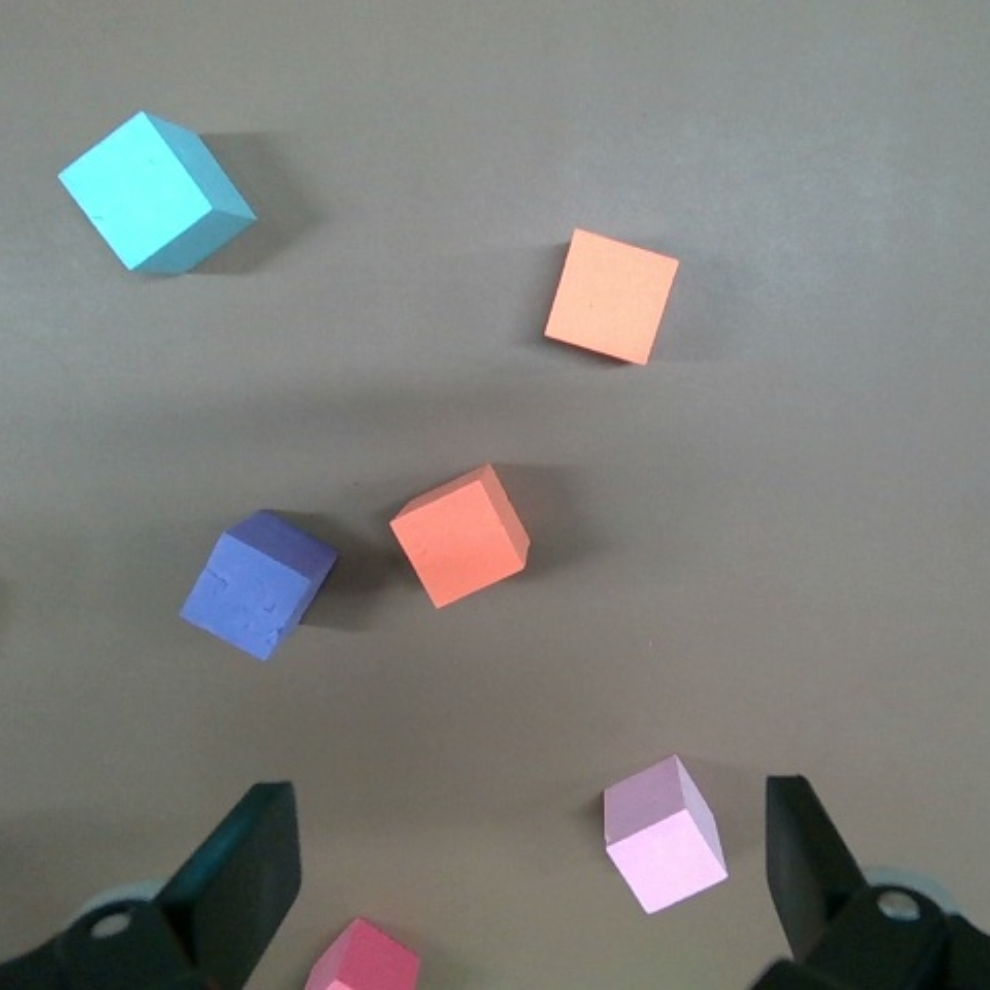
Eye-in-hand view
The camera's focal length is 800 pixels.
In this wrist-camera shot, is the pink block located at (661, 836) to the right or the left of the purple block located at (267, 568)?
right

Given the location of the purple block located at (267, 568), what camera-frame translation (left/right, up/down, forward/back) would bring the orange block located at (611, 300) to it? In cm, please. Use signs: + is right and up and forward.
(-20.2, -14.9, 3.8)

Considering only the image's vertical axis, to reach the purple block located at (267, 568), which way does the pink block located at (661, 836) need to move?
up

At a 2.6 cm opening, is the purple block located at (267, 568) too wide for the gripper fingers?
yep

